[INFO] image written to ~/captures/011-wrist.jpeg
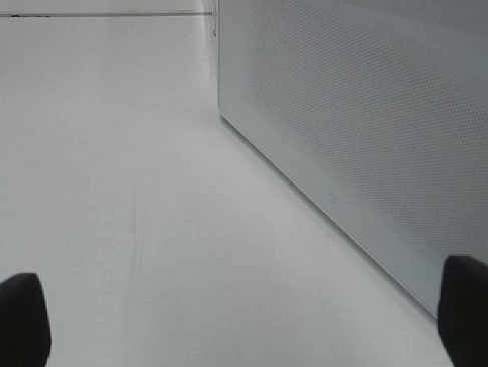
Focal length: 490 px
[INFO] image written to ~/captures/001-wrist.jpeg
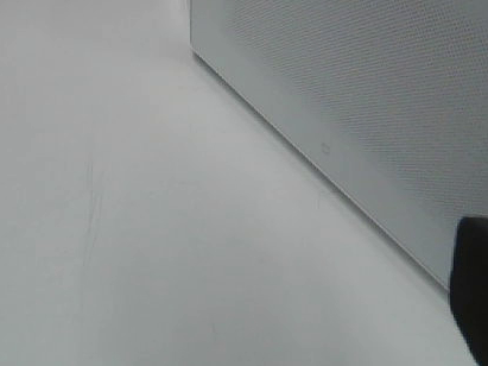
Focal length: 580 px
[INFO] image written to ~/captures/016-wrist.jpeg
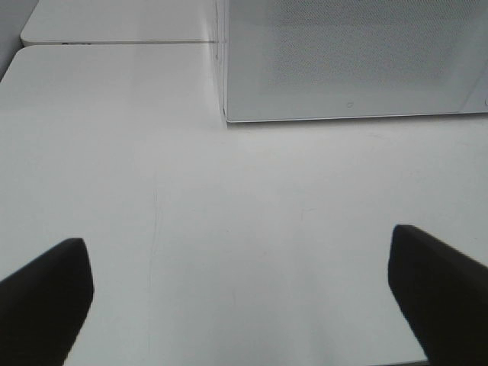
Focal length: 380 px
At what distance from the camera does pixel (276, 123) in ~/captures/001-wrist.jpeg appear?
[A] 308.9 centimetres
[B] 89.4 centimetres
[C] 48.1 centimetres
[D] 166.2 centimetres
C
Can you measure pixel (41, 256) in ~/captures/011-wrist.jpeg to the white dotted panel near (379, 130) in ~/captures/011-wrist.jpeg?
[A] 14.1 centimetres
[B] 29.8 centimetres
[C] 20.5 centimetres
B
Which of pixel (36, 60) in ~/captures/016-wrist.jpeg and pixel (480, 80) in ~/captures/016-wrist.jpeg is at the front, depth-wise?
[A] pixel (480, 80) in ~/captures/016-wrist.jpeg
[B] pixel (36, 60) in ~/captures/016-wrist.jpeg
A
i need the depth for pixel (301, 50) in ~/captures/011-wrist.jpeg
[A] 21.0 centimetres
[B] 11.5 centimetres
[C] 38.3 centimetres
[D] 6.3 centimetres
C
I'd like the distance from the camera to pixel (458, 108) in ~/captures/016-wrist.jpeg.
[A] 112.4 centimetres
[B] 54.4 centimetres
B
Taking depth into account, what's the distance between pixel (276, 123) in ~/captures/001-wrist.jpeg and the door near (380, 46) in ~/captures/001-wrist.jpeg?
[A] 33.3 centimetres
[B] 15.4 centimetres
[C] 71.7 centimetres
B
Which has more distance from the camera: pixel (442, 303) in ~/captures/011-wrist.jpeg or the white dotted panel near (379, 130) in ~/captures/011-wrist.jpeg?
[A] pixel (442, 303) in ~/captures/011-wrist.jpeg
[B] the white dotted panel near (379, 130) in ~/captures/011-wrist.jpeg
B
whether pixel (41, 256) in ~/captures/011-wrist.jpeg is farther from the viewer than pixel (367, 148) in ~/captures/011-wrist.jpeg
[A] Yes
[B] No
A
